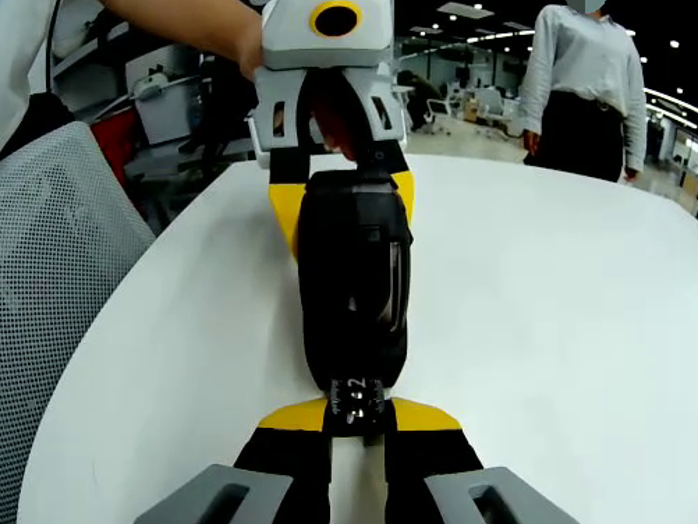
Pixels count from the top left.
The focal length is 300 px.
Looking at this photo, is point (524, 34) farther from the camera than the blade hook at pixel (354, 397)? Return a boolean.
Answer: True
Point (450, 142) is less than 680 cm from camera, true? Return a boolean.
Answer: True
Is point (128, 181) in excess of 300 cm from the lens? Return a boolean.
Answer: False
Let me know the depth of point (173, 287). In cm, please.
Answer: 20.7
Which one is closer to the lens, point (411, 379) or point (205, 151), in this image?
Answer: point (411, 379)
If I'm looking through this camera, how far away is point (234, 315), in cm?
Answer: 18.5
